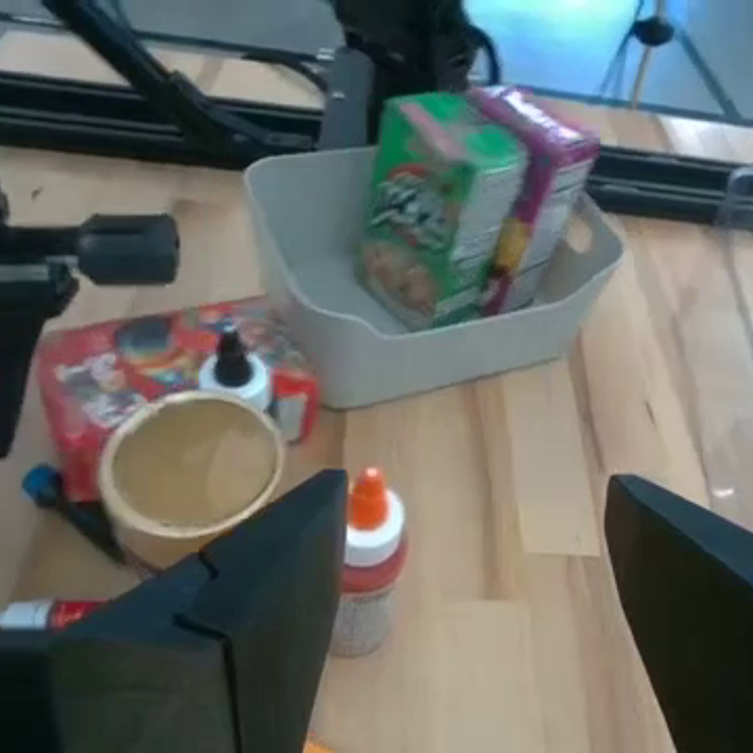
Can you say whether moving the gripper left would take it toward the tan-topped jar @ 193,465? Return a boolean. True
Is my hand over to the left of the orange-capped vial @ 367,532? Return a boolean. False
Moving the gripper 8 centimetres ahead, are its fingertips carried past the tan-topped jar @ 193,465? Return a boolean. False
